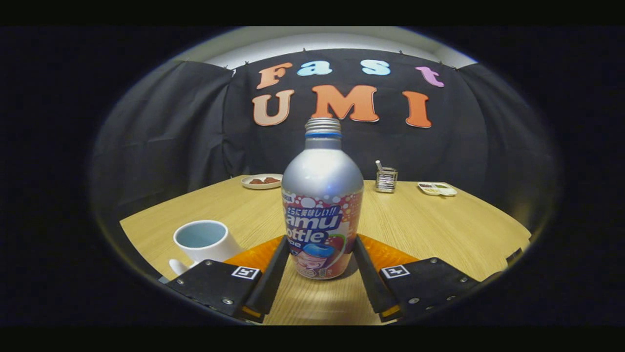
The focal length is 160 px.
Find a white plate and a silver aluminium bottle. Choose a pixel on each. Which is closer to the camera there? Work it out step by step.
White plate: pixel (255, 186), depth ≈ 61.3 cm
Silver aluminium bottle: pixel (322, 177), depth ≈ 10.2 cm
Comparison: 10.2 < 61.3
Answer: silver aluminium bottle
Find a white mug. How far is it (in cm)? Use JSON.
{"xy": [202, 237], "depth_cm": 17.1}
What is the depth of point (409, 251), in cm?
23.3
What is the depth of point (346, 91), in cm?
72.4
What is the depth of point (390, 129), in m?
0.728
